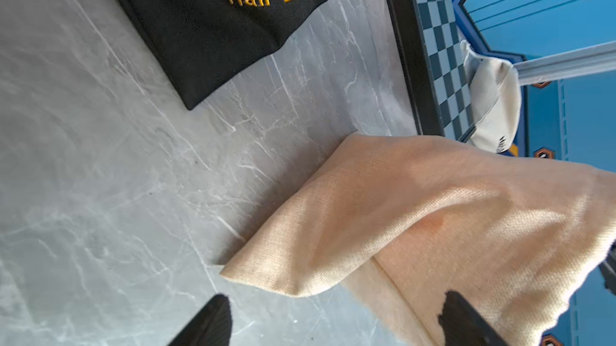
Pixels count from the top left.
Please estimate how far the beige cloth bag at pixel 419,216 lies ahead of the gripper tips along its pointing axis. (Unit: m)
0.074 meters.
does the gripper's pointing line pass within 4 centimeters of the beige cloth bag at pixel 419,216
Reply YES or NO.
NO.
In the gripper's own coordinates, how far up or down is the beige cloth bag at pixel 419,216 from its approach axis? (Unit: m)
Down: 0.027 meters.
